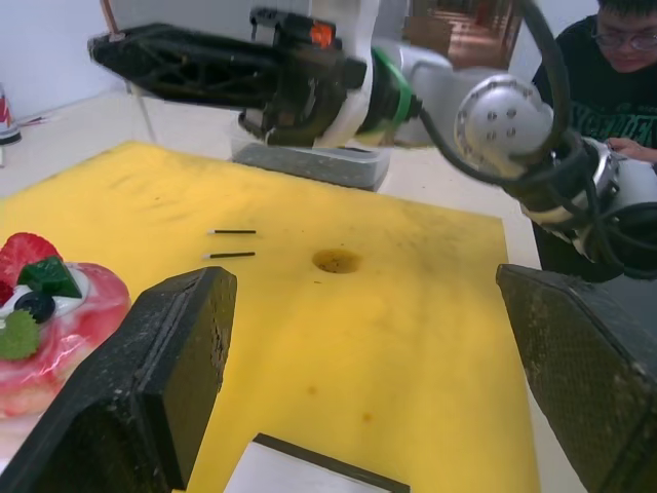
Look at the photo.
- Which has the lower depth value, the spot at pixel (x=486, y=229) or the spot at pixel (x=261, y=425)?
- the spot at pixel (x=261, y=425)
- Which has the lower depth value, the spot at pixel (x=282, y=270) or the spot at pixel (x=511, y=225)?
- the spot at pixel (x=282, y=270)
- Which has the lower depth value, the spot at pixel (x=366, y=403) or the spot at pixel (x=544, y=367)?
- the spot at pixel (x=544, y=367)
